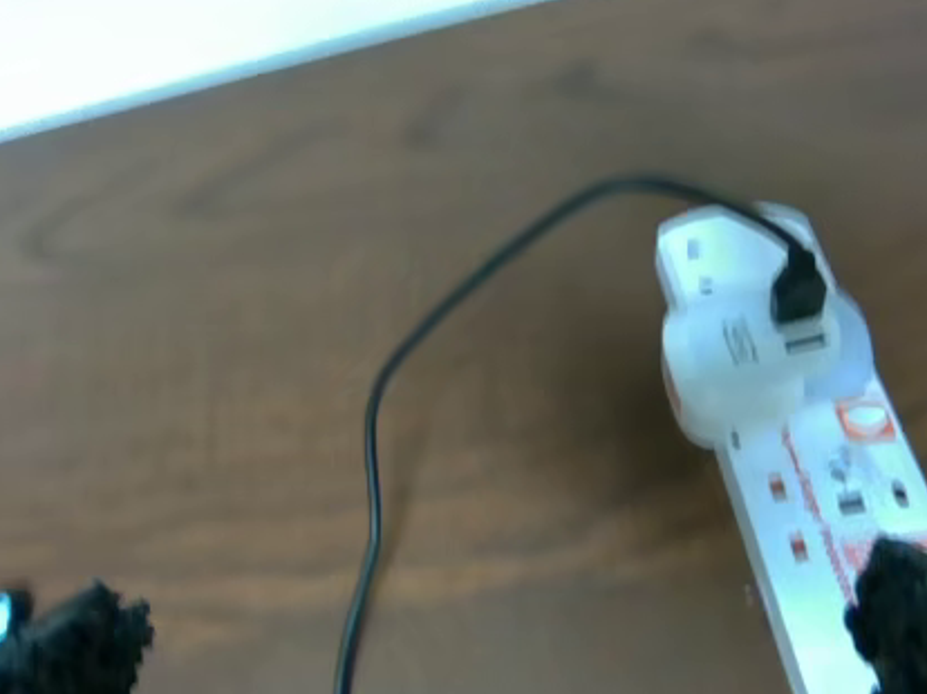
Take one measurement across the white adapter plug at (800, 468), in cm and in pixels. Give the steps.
Physical span ≈ 6.9 cm
Edge pixels: (730, 497), (900, 428)
Span in the image = √((900 − 730)² + (497 − 428)²) = 183 px
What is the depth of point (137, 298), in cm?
40.5
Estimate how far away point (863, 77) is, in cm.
37.8
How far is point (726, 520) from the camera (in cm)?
28.9
